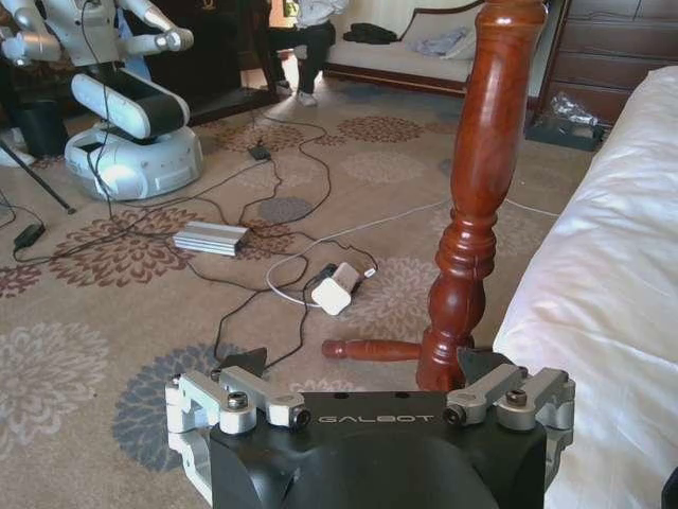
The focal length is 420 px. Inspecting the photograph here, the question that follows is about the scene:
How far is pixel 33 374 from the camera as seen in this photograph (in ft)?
3.56

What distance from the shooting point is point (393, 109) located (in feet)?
10.62

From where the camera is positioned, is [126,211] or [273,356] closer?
[273,356]

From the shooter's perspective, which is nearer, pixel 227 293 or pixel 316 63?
pixel 227 293

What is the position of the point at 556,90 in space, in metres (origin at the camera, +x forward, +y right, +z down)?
(2.765, 1.437, -1.129)

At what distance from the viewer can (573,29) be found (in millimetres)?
2578

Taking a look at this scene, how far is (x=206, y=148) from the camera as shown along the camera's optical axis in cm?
246.5

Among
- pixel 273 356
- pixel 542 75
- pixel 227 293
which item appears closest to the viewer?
pixel 273 356

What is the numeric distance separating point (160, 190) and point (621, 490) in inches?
79.06

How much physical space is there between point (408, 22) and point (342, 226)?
267.2 cm

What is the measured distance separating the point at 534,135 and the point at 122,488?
2832 mm

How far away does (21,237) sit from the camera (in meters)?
1.59

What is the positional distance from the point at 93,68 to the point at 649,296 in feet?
7.25

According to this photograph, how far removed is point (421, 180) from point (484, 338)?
1.12m

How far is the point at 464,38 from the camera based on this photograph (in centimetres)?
285.4

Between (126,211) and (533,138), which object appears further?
(533,138)

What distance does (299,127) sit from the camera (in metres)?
2.83

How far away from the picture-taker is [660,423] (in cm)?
26.7

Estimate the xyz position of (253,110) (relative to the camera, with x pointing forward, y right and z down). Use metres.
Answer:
(3.148, -0.662, -1.127)

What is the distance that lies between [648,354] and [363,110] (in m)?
3.13

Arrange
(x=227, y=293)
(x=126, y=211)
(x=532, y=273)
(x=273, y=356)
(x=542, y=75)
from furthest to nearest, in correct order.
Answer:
(x=542, y=75) > (x=126, y=211) > (x=227, y=293) > (x=273, y=356) > (x=532, y=273)

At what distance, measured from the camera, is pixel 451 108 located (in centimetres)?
328.2

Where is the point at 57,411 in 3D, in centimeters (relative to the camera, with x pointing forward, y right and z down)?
(99.4, -68.2, 36.5)
